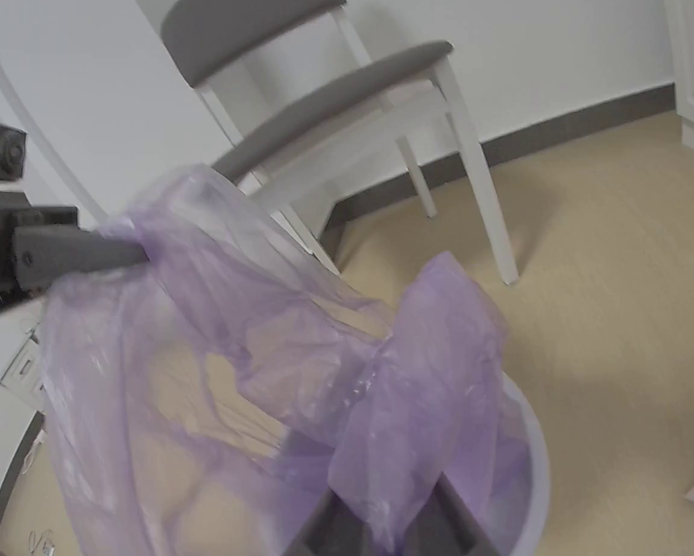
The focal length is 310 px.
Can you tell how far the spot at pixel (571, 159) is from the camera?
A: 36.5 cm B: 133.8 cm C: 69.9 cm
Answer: C: 69.9 cm
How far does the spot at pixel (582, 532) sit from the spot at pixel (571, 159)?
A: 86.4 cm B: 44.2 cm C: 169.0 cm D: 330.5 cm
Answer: A: 86.4 cm
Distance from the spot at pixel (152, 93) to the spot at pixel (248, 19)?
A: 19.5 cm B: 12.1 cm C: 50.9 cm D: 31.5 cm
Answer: D: 31.5 cm
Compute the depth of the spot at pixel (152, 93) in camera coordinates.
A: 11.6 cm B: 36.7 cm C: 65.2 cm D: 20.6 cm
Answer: C: 65.2 cm
